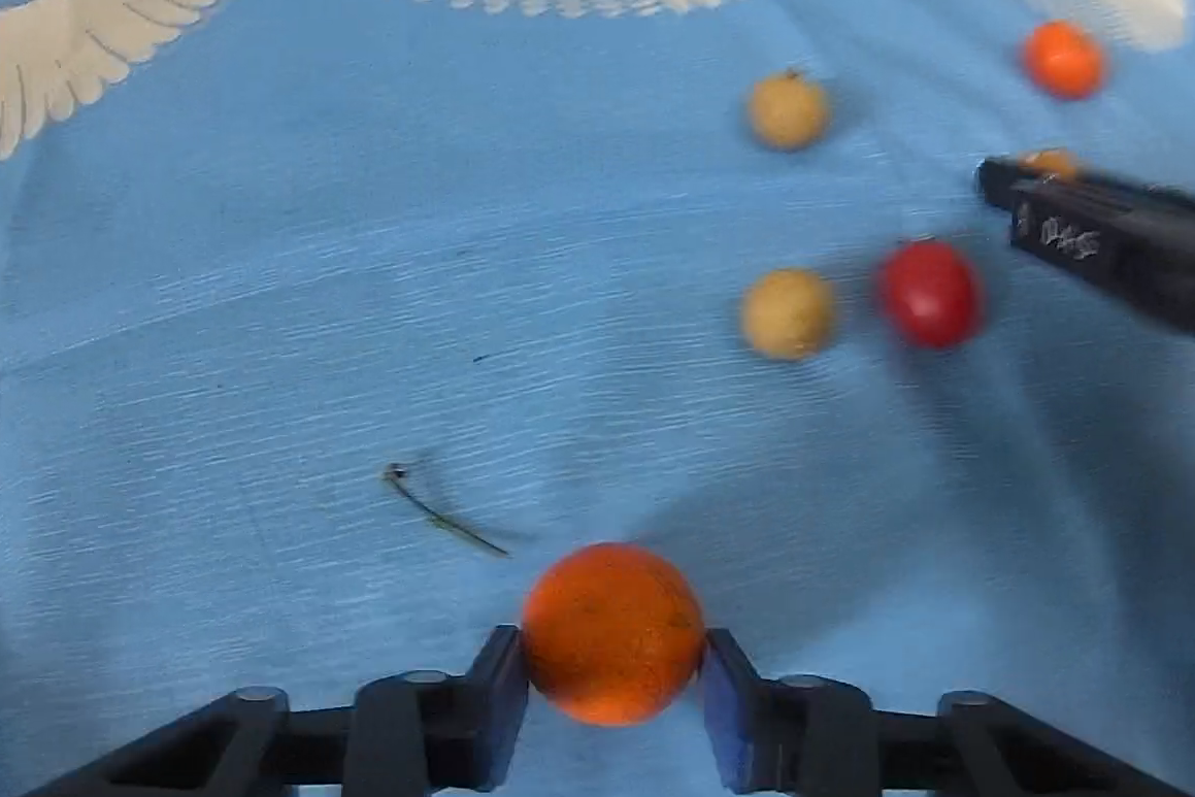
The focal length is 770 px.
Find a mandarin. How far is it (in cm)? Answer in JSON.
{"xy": [612, 632], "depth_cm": 13.0}
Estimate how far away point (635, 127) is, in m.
0.229
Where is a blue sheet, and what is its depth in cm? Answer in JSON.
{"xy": [225, 286], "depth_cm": 19.5}
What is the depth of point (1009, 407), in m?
0.198
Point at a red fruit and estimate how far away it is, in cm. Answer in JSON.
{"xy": [928, 292], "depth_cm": 19.7}
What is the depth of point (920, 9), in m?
0.278
